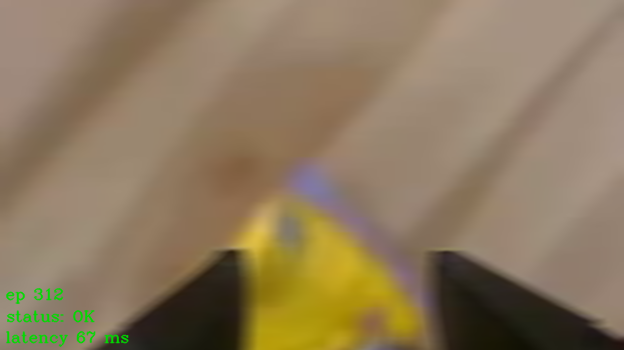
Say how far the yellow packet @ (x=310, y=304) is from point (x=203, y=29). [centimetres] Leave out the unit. 10.7
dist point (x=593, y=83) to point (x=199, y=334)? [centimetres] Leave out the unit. 20.1
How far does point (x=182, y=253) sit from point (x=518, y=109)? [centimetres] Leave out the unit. 13.4
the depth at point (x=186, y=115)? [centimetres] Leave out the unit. 21.1
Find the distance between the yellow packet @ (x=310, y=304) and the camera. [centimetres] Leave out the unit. 22.7
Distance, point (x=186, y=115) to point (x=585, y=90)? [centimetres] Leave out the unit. 14.6
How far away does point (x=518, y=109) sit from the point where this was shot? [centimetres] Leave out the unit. 22.5
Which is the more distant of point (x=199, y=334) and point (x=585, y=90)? point (x=585, y=90)
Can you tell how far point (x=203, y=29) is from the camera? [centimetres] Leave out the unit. 20.5
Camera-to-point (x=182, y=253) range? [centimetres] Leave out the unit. 22.2
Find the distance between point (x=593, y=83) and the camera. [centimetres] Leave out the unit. 22.6
